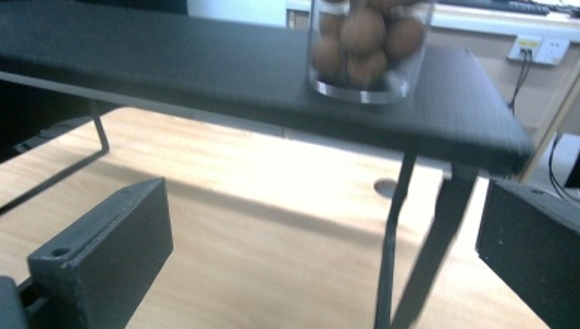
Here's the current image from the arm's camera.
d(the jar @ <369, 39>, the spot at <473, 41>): 1.470m.
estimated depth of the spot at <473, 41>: 1.359m.
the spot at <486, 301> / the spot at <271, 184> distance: 0.287m.
